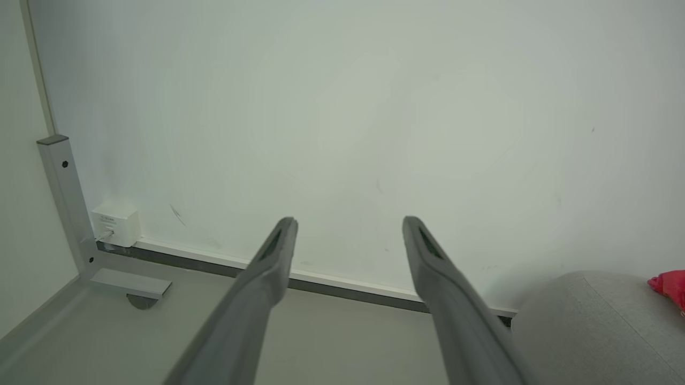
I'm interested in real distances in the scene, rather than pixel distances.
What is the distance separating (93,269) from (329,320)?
559mm

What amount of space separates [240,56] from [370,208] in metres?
0.415

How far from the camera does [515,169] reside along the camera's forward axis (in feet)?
1.875

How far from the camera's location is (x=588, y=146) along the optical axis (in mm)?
542

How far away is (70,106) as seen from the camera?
0.531 metres

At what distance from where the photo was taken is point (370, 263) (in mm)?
710

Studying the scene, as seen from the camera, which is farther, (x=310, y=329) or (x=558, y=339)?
(x=310, y=329)

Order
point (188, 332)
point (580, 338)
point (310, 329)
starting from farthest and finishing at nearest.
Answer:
1. point (310, 329)
2. point (188, 332)
3. point (580, 338)

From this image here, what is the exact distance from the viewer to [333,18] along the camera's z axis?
1.489ft

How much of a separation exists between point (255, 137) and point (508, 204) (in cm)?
60.1

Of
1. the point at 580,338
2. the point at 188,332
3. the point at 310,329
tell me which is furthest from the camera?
the point at 310,329

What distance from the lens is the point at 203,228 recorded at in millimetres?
665

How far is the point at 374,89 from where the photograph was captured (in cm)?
50.5

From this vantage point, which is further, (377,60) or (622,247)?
(622,247)

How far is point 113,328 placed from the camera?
54.0cm

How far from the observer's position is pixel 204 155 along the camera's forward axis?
1.889ft

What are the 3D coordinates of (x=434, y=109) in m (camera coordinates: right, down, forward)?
(0.185, -0.190, 0.519)

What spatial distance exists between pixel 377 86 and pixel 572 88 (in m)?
0.387

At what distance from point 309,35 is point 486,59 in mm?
330

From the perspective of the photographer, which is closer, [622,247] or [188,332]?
[188,332]

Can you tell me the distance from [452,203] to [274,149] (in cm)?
42.8

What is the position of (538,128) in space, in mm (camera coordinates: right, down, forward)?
(407, -158, 528)

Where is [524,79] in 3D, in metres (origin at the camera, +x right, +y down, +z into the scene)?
(0.351, -0.240, 0.488)
